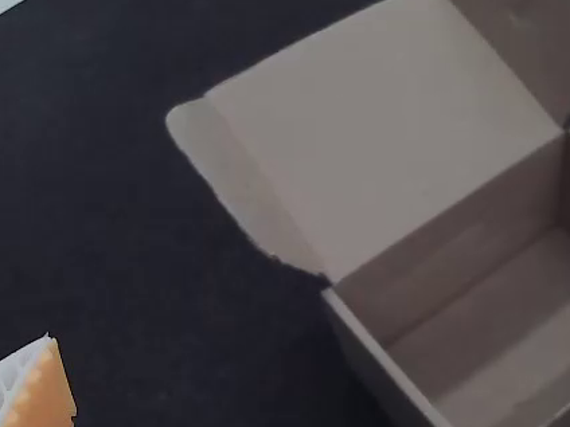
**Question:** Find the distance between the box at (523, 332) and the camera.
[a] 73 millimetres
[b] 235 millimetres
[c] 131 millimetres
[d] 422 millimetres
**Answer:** [d] 422 millimetres

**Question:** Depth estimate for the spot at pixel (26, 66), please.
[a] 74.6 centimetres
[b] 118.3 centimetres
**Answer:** [a] 74.6 centimetres

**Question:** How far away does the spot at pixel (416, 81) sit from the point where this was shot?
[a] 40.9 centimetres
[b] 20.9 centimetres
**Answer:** [a] 40.9 centimetres

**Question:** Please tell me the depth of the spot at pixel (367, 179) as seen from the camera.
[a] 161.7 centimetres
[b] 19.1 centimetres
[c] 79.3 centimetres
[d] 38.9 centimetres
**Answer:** [d] 38.9 centimetres

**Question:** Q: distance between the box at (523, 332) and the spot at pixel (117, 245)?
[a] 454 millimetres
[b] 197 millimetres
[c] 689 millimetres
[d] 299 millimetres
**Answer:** [d] 299 millimetres

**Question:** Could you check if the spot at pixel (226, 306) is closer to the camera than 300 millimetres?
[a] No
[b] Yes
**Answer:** [a] No

